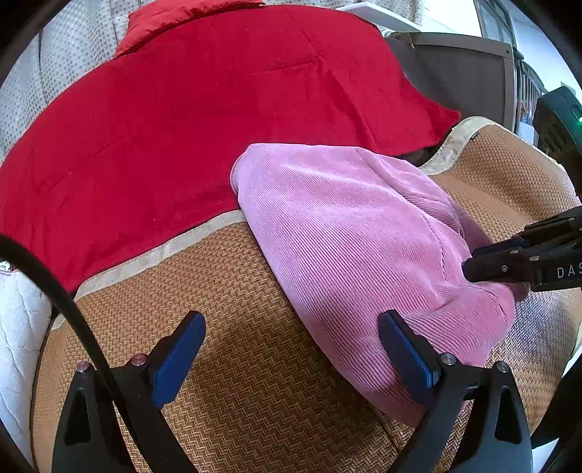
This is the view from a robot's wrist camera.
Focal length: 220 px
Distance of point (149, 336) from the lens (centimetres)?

18.5 cm

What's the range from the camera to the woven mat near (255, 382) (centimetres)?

14.5 cm

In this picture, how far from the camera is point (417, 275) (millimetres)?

110 mm

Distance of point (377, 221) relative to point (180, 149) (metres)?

0.337 m

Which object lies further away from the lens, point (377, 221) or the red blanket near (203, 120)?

the red blanket near (203, 120)

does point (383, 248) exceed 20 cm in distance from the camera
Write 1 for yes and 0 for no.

0

